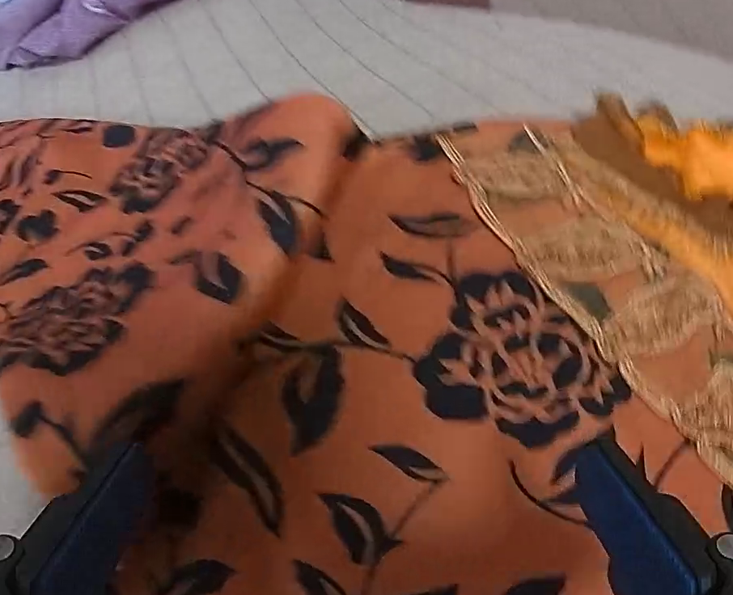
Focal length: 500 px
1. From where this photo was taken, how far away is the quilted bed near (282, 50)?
11.2 inches
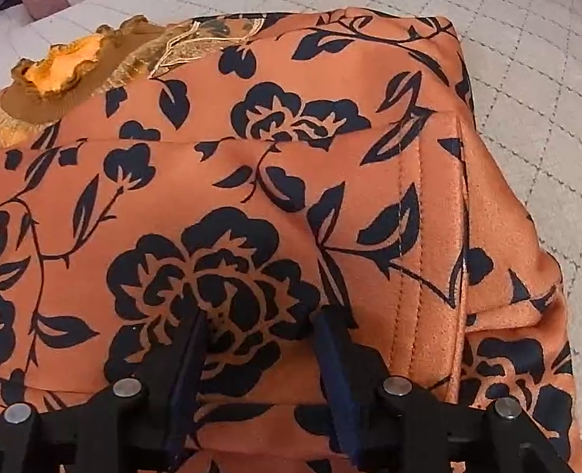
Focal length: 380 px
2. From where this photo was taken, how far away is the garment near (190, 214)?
5.4 inches
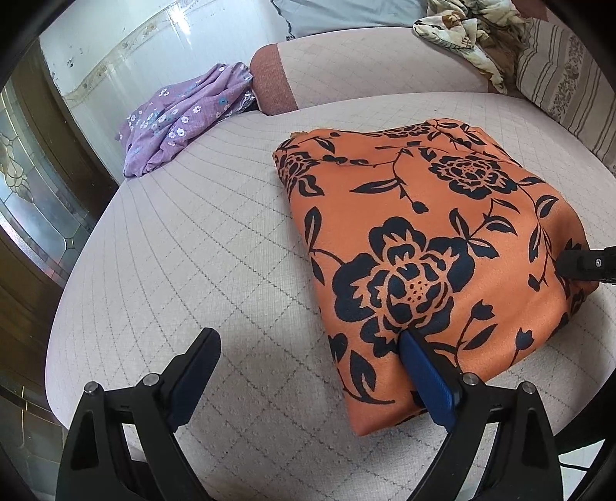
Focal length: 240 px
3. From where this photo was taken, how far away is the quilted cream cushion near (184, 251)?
9.8 inches
